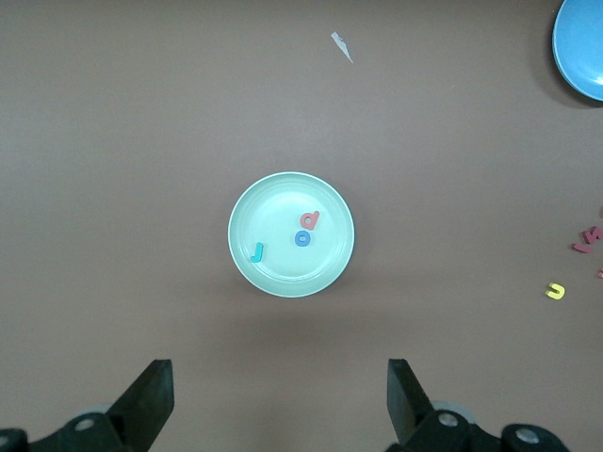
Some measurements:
pixel x=557, y=363 depth estimate (cm):
61
pixel x=334, y=236 depth (from camera) (cm):
58
measured depth of pixel x=177, y=265 (cm):
60
